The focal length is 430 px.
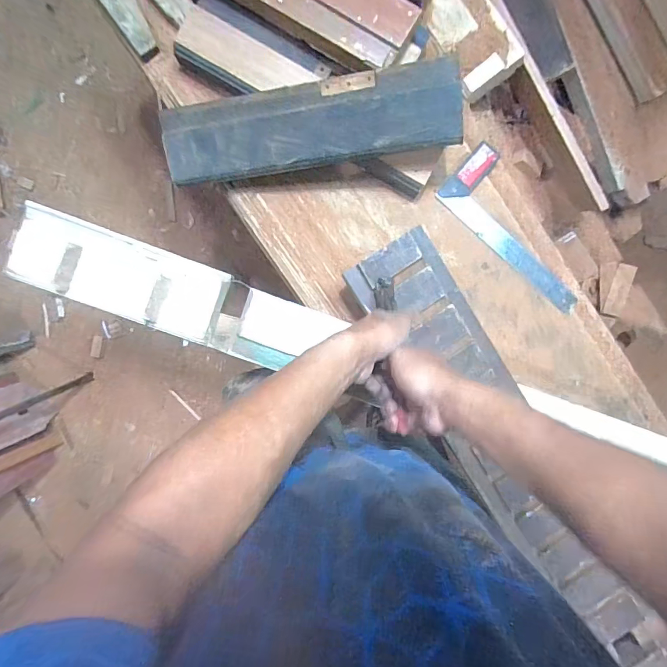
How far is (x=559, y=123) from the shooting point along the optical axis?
28.47 inches

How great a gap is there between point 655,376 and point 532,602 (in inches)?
74.22

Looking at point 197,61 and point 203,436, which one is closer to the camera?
point 203,436

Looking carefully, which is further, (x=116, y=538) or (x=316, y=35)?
(x=316, y=35)

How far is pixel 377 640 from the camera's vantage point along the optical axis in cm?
22.6

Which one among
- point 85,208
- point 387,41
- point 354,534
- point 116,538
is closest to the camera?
point 116,538

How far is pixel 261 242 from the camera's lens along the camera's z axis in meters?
0.709

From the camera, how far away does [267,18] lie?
0.632 metres

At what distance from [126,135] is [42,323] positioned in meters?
0.610

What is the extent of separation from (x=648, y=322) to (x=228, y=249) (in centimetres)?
110.4

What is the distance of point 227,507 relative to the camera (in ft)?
0.967

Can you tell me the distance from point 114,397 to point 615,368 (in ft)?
4.199

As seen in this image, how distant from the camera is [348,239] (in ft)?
2.336

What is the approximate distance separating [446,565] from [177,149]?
64.1cm

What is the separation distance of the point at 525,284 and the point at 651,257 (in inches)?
48.41

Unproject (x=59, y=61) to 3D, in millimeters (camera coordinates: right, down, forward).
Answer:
(-814, -805, 1270)

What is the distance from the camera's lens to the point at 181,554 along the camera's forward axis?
0.876 ft

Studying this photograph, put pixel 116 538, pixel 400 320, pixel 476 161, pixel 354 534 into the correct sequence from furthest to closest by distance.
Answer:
pixel 476 161 > pixel 400 320 > pixel 354 534 > pixel 116 538

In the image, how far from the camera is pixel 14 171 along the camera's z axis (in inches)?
48.80

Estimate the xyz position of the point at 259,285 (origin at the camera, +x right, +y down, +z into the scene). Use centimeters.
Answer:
(-22.8, -14.8, 131.7)

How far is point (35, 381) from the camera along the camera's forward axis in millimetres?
1255

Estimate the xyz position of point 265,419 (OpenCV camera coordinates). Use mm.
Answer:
(-54, 68, 337)
